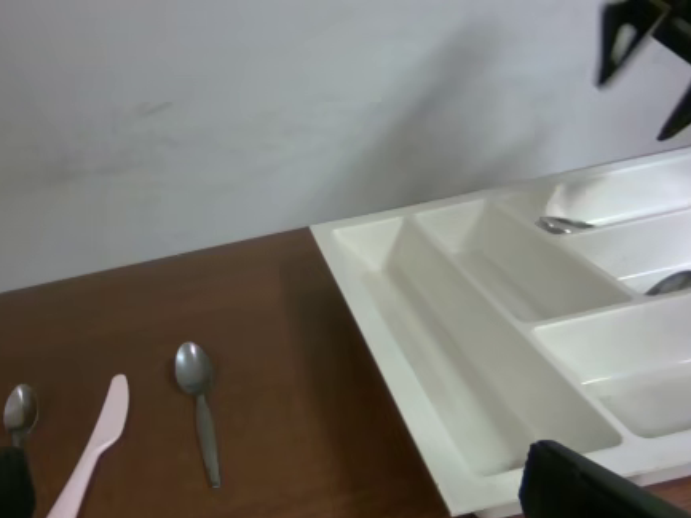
the small silver metal spoon located at (21,404) left/right from fingers: Left: 20.1 cm.
jaw tips to the small silver metal spoon located at (21,404) forward along the gripper's pointing direction: 24.8 cm.
